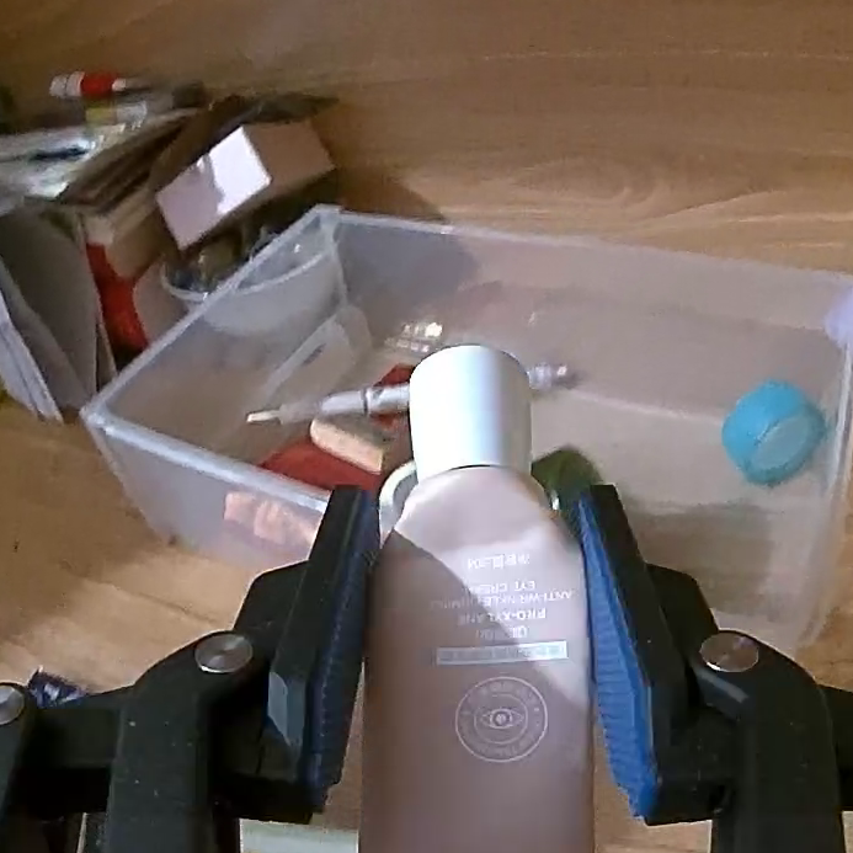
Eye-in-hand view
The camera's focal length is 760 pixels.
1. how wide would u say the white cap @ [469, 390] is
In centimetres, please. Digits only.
2.0
